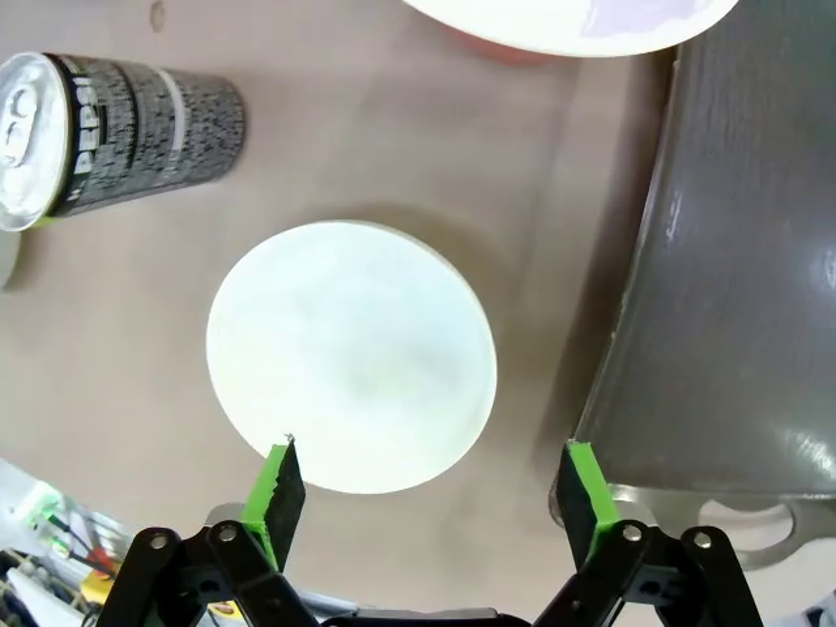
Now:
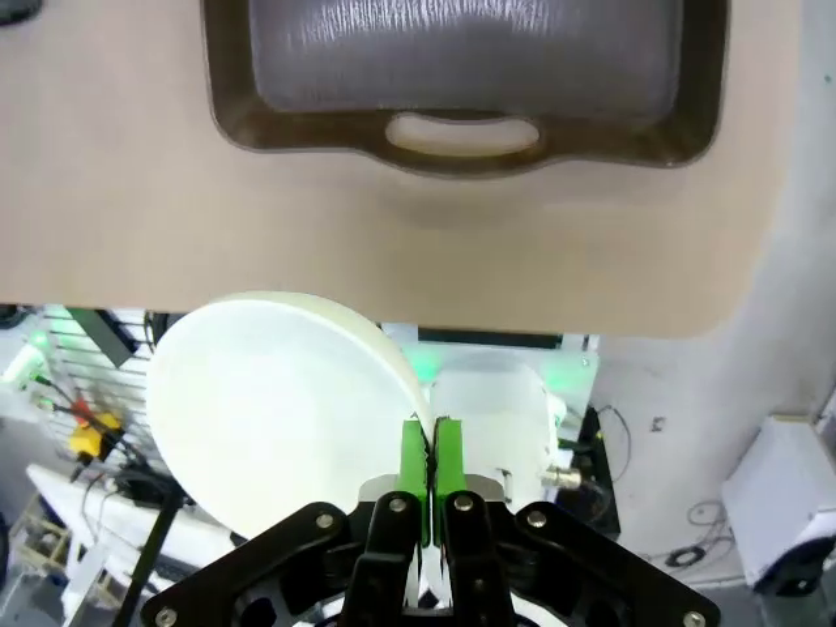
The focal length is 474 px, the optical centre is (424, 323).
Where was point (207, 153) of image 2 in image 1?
[480, 494]
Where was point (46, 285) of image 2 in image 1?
[141, 517]
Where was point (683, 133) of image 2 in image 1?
out of view
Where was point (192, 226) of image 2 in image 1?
[421, 549]
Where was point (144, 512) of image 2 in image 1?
out of view
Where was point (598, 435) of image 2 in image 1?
hidden
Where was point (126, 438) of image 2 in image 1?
hidden
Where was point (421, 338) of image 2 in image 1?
hidden
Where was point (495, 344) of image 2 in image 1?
hidden
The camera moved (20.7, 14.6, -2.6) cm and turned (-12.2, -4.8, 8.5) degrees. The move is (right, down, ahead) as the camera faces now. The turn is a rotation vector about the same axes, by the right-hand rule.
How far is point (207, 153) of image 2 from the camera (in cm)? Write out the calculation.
In image 1: (480, 494)
Lens distortion: too large to triangulate
Depth ≈ 28.1 cm
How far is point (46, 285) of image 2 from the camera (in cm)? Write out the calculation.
In image 1: (141, 517)
Lens distortion: too large to triangulate
Depth ≈ 36.4 cm
